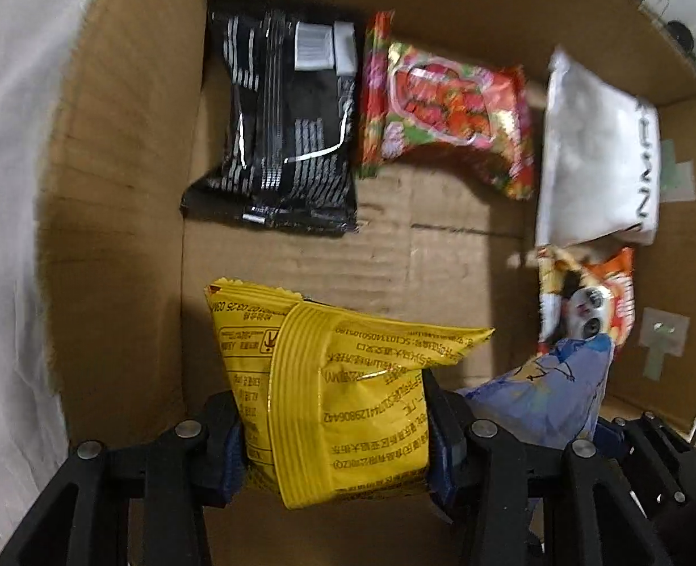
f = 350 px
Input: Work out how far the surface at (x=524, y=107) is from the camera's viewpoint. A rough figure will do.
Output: 17 cm
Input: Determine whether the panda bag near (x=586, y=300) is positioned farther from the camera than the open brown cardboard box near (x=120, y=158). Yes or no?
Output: yes
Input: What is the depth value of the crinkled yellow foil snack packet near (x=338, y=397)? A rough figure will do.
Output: 8 cm
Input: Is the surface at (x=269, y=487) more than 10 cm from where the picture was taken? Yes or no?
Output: no
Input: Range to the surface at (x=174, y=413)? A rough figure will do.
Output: 15 cm
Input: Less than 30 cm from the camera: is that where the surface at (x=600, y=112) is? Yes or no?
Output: yes
